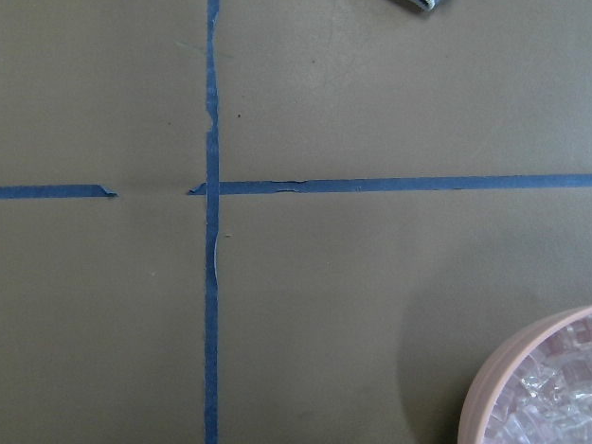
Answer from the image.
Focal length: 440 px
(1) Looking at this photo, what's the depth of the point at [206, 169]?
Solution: 0.343 meters
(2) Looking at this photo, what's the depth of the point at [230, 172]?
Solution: 0.343 meters
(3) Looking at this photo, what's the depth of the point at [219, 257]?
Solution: 0.336 meters
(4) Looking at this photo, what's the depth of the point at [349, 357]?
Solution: 0.329 meters
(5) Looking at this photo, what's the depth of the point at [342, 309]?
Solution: 0.333 meters
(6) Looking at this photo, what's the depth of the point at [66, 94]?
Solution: 0.347 meters
